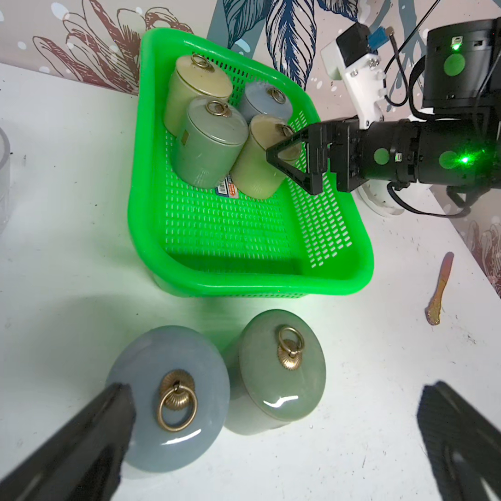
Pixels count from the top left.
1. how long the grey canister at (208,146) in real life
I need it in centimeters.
End to end, the grey canister at (208,146) spans about 10.8 centimeters.
